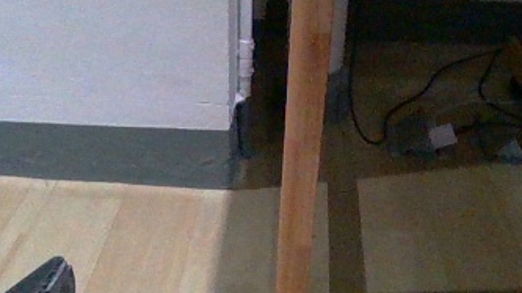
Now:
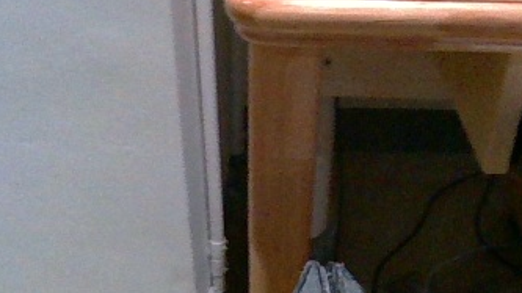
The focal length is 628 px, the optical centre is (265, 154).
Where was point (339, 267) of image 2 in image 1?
on the gripper
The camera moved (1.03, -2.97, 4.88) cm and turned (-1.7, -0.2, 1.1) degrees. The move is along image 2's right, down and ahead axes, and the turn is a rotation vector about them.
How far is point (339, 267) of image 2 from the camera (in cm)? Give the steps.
Same point in image 1: it moves with the camera, so can't triangulate
Estimated depth ≈ 9.7 cm
